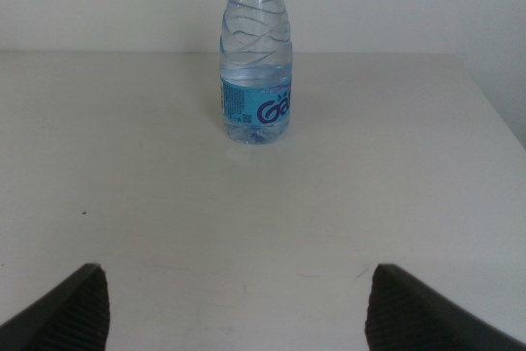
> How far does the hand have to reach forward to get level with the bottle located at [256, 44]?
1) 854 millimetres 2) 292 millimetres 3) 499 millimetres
2
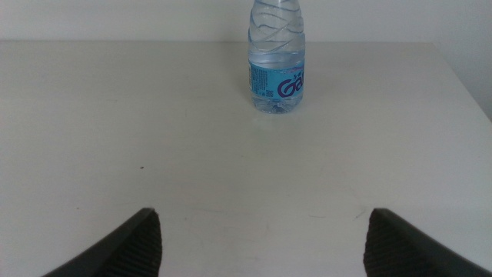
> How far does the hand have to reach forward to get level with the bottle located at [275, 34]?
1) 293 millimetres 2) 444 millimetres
1
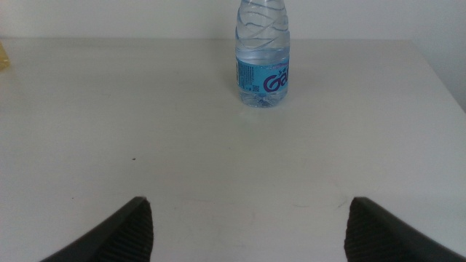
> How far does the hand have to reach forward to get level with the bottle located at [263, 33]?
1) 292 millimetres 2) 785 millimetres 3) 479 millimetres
1
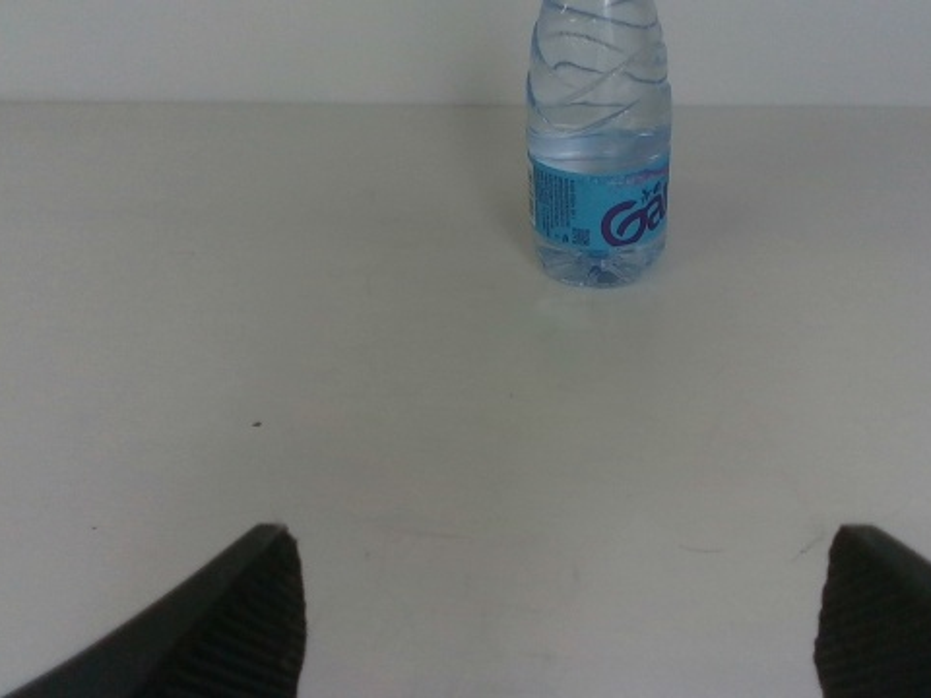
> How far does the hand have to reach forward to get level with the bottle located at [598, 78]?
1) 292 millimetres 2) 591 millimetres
1
